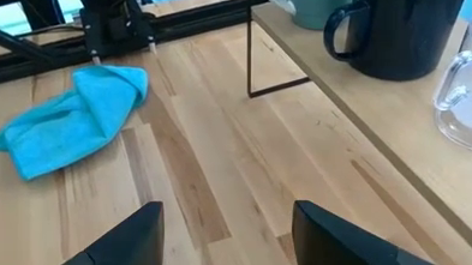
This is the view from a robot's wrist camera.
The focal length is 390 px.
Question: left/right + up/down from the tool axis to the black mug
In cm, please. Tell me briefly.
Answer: That's 16.2 centimetres to the right and 3.1 centimetres up.

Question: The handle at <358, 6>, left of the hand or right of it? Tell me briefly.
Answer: It's right for the handle at <358, 6>.

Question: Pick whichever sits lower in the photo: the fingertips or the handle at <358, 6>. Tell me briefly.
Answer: The fingertips are lower in the photo.

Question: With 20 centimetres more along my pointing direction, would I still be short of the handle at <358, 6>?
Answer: Yep

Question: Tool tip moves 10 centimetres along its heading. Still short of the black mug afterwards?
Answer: Yep

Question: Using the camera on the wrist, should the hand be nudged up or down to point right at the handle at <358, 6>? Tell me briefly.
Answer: Up, toward the handle at <358, 6>.

